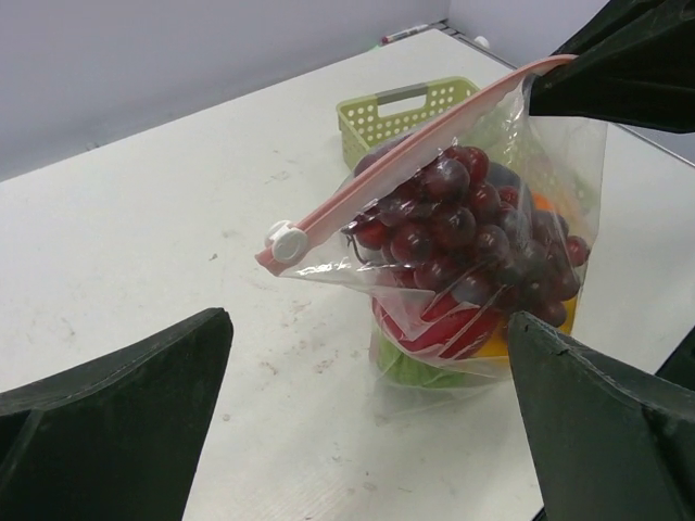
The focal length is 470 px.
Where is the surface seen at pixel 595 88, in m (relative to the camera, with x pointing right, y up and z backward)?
(0.114, 0.079, -0.207)

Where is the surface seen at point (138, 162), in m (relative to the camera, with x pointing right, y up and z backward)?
(-0.288, 0.136, -0.674)

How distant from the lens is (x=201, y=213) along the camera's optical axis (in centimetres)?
60.9

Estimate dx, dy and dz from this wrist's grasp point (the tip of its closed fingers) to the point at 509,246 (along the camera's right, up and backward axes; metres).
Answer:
(0.073, 0.025, -0.076)

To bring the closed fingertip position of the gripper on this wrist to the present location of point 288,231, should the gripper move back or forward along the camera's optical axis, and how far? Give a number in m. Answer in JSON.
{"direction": "forward", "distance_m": 0.043}

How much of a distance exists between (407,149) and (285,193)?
0.450m

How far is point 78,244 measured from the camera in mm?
576

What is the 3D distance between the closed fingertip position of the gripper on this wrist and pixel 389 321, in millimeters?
112

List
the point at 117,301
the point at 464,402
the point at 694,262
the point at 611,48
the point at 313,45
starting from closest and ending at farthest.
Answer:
the point at 611,48 < the point at 464,402 < the point at 117,301 < the point at 694,262 < the point at 313,45

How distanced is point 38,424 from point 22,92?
72.1 cm

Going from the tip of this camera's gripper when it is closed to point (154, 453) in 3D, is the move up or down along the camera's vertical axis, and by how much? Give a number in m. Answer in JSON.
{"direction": "down", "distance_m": 0.023}

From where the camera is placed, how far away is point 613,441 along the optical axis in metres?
0.077

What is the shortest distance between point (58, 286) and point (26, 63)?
0.983 feet

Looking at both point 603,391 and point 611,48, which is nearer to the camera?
point 603,391

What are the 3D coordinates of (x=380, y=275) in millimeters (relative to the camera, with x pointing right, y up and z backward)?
(16, -7, -225)

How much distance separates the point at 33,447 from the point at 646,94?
24.7 cm

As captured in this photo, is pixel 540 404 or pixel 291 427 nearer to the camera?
pixel 540 404

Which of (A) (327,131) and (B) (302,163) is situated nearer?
(B) (302,163)

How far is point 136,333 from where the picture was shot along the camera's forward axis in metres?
0.497

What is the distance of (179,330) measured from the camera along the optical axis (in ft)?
0.404

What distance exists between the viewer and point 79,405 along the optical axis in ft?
0.264

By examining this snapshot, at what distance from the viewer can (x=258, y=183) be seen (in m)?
0.647

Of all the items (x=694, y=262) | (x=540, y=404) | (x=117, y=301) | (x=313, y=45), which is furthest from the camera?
(x=313, y=45)

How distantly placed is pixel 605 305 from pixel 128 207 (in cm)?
59.4

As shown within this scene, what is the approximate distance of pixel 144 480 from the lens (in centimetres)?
10.1

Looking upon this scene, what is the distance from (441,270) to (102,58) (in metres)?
0.650

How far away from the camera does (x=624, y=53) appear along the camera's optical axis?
7.41 inches
